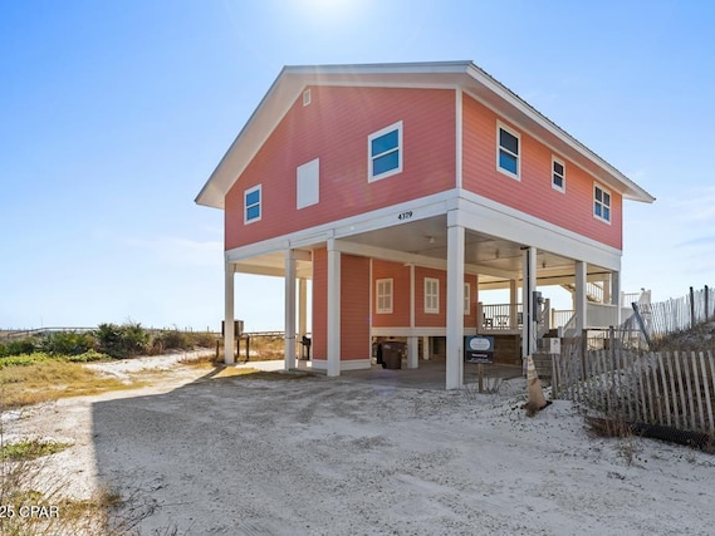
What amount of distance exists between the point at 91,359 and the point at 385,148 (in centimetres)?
1508

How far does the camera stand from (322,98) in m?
14.9

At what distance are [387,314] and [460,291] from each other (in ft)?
27.2

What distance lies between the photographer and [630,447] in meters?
5.85

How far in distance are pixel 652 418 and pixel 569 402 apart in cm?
137

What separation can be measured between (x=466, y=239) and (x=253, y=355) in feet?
40.6

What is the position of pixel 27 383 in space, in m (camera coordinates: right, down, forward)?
(-9.01, 3.15, 13.48)

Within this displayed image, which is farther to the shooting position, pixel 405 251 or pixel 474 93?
pixel 405 251

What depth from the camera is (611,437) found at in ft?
20.9

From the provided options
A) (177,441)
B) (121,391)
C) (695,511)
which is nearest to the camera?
(695,511)

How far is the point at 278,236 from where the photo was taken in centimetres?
1671

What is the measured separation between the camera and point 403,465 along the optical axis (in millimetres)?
5740

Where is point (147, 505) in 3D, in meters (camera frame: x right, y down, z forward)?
(-1.97, 2.23, 4.61)

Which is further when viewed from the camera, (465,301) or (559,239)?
(465,301)

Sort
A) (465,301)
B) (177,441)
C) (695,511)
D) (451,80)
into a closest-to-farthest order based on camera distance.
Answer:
(695,511), (177,441), (451,80), (465,301)

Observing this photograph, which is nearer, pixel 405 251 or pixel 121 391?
pixel 121 391

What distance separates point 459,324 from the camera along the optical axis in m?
10.6

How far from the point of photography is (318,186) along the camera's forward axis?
48.9ft

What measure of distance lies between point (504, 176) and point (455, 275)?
3.43 m

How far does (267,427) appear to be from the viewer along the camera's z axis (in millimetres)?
7895

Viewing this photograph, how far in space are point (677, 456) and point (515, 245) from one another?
8827 millimetres

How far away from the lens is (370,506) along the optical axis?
4.49 metres

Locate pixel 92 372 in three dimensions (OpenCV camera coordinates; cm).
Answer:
(-879, 346, 1634)
